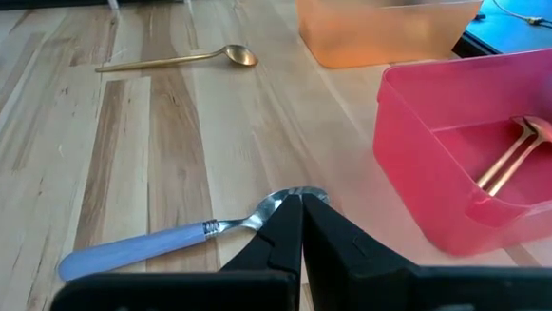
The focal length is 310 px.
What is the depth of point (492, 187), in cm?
23.0
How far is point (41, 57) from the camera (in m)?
0.352
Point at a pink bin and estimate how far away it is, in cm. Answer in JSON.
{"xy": [449, 101], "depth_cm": 26.1}
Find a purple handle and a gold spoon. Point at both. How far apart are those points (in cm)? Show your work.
Purple handle: pixel (101, 258), depth ≈ 18.3 cm
Gold spoon: pixel (238, 53), depth ≈ 34.7 cm
Offset in the image plane ≈ 18.7 cm
Depth offset = 34.7 - 18.3 = 16.4 cm
Straight-line distance = √(offset in the image plane² + depth offset²) = √(18.7² + 16.4²) = 24.9 cm
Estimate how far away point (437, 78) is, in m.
0.243
